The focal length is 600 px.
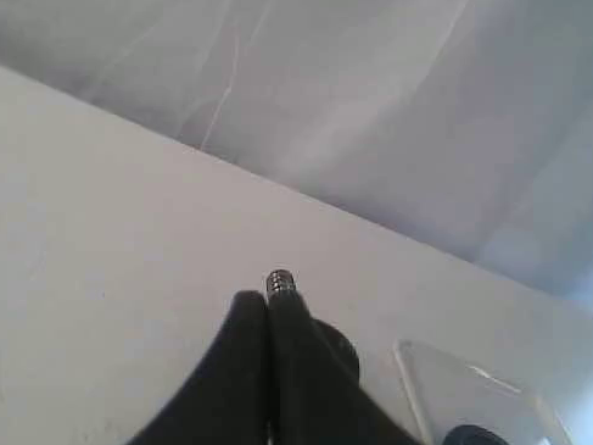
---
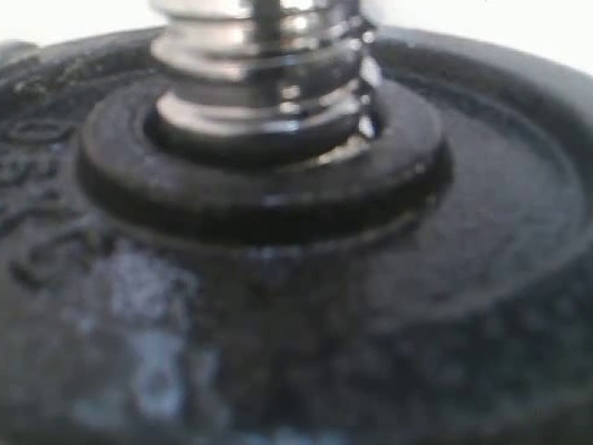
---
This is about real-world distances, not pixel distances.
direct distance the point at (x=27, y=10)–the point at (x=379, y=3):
119 millimetres
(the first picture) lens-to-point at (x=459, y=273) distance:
868 millimetres
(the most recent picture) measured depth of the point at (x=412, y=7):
217 millimetres
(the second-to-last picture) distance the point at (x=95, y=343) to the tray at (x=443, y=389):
325 millimetres
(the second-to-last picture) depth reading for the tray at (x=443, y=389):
565 millimetres
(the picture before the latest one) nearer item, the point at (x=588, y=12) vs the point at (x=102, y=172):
the point at (x=102, y=172)
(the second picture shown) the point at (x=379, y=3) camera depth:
212 millimetres
